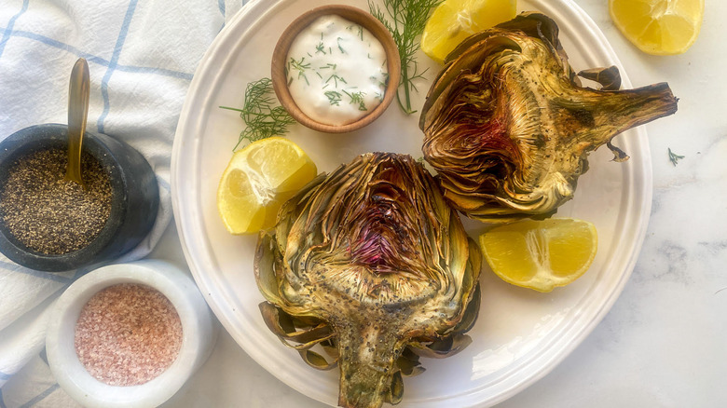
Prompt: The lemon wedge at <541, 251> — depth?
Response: 433 millimetres

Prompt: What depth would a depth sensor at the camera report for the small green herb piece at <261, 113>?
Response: 459 millimetres

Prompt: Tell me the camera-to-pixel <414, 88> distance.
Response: 457 millimetres

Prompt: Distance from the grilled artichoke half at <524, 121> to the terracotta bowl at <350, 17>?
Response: 113 millimetres

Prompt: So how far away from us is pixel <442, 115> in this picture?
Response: 421 millimetres

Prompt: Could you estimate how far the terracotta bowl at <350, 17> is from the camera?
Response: 430 millimetres

